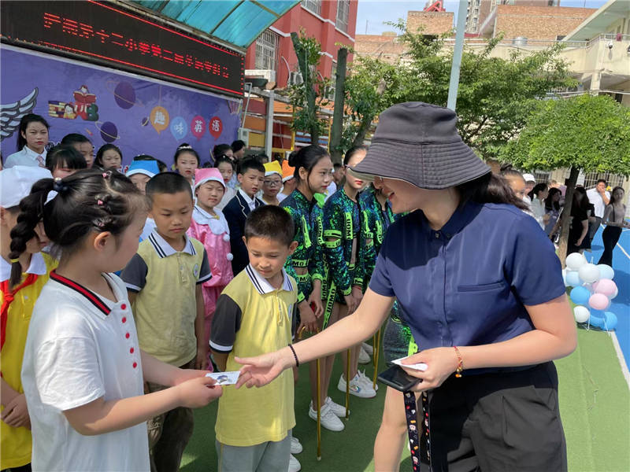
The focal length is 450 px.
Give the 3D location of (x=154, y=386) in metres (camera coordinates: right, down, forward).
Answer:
(-0.78, 0.73, 2.19)

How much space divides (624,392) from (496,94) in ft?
44.4

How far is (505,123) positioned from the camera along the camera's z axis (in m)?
14.9

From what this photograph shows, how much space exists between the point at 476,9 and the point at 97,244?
80.2 metres

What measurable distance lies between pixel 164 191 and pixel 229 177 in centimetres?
332

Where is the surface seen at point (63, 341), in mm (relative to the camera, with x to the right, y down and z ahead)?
(-658, 275, 1175)

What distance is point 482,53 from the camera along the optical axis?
54.8 feet

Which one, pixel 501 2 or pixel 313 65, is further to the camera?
pixel 501 2

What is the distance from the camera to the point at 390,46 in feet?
135

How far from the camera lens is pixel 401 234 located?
1.62 metres

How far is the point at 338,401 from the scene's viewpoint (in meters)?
3.46

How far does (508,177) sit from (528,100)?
11411 millimetres

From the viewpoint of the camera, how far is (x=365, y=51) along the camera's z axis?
40.8 metres

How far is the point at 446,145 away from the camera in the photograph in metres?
1.37

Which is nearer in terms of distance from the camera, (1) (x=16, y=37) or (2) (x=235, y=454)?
(2) (x=235, y=454)

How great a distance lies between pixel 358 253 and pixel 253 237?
1.40 m

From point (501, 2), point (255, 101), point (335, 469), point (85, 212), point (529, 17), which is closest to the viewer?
point (85, 212)

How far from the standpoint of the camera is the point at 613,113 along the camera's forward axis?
596 cm

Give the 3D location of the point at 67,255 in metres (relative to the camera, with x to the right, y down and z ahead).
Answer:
(-0.72, 0.06, 1.31)

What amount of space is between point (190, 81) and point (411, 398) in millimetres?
7936

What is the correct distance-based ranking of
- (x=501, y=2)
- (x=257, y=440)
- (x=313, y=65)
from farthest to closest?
(x=501, y=2) → (x=313, y=65) → (x=257, y=440)

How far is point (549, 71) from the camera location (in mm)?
16875
